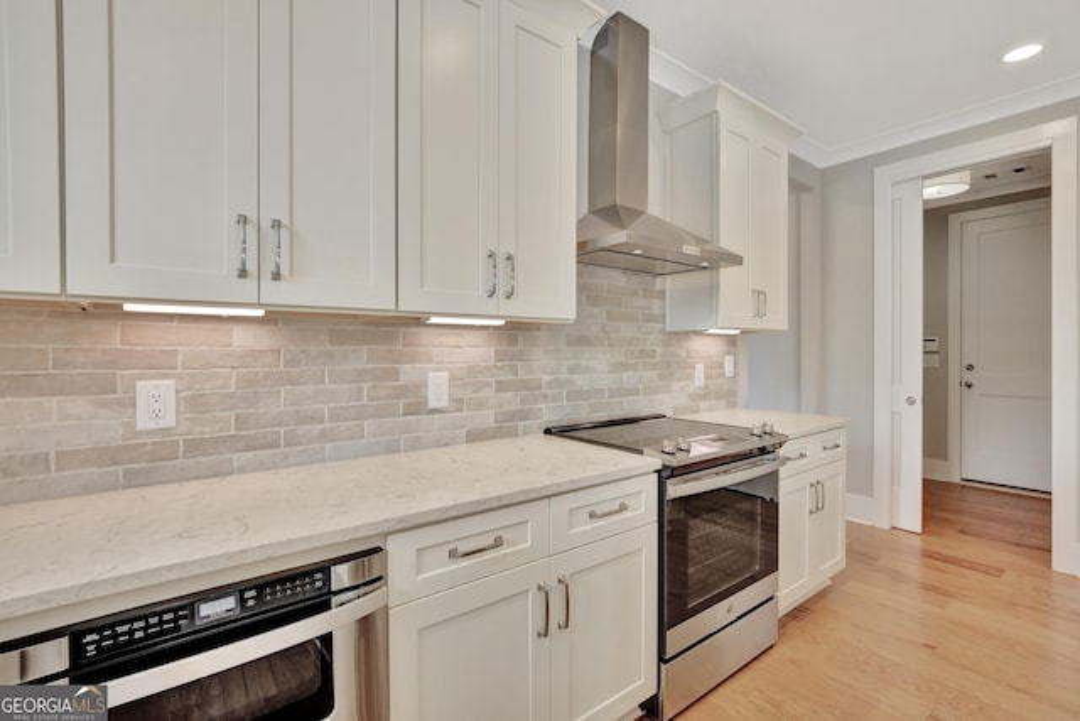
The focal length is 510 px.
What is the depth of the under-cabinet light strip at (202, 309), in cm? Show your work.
Endpoints: (122, 306), (265, 313)
Actual size: about 35.2 cm
Size in the image = sqrt((265 - 122)^2 + (313 - 306)^2) = 143 px
Depth = focal length * actual size / size in the image = 510 * 35.2 / 143 = 125.5 cm
